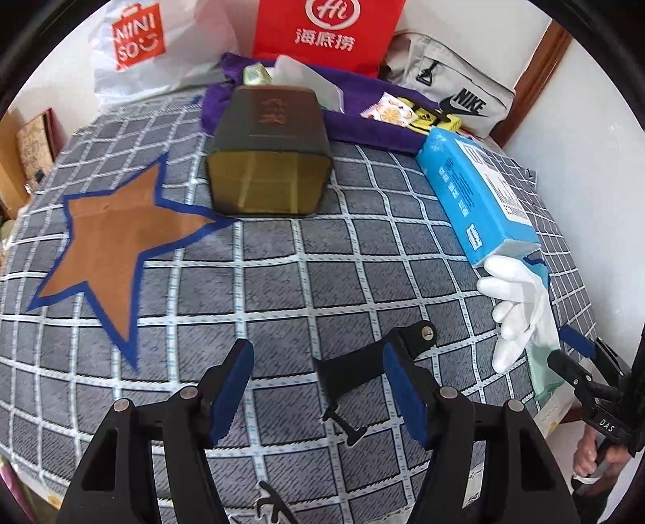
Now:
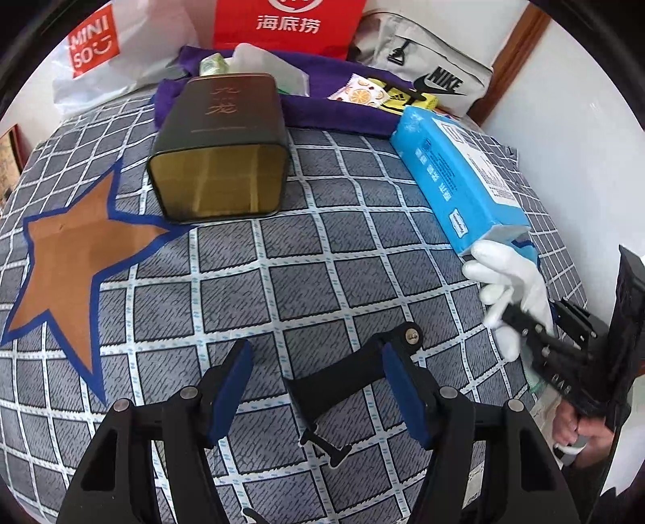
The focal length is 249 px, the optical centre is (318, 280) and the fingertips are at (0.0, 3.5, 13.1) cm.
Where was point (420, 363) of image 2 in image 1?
[433, 358]
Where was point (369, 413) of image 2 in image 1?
[385, 399]
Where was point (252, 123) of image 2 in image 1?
[300, 133]
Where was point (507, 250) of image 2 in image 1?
[518, 265]
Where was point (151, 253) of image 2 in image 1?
[197, 239]
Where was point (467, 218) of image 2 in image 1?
[482, 233]
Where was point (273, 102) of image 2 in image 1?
[317, 116]
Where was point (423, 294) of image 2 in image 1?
[439, 298]
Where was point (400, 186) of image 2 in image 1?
[424, 200]
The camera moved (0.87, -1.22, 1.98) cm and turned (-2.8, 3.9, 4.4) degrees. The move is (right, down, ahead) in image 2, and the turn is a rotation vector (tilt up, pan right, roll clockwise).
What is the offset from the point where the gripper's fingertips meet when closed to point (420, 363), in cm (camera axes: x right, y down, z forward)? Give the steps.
In image 1: (433, 358)
Lens distortion: significant, but it mostly cancels in the depth
With the camera's turn undone = (433, 358) rotated by (2.8, -3.9, -4.4) degrees = (417, 335)
Disparity in y = 335 - 363 = -28 px
Pixels from centre = 335 - 280 = 55 px
Depth = (focal length × move down - pixels from centre × move ahead) / disparity = (249 × (-1.22) - 55 × 1.98) / (-28) = (-303.78 - 108.9) / (-28) = -412.68 / (-28) = 14.7 cm
Right of the camera ≈ 6.7 cm
Down from the camera ≈ 5.5 cm
Offset = (right, down, depth) - fingertips = (6.7, 5.5, 14.7) - (0.0, 3.5, 13.1) = (6.7, 2.0, 1.6) cm
Between the fingers? no
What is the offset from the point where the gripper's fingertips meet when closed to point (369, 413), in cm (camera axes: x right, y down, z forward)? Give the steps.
In image 1: (385, 399)
Lens distortion: too large to triangulate
Depth by eye ≈ 12.6 cm
Right of the camera ≈ 2.9 cm
Down from the camera ≈ 7.7 cm
Offset = (right, down, depth) - fingertips = (2.9, 7.7, 12.6) - (0.0, 3.5, 13.1) = (2.9, 4.2, -0.5) cm
Between the fingers? no
